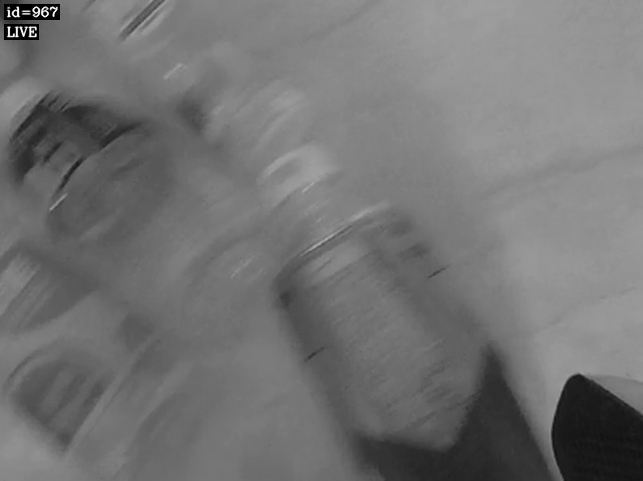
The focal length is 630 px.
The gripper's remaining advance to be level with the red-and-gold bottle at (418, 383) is 0.083 m.
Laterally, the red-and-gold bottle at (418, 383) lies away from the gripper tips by 0.057 m to the right.
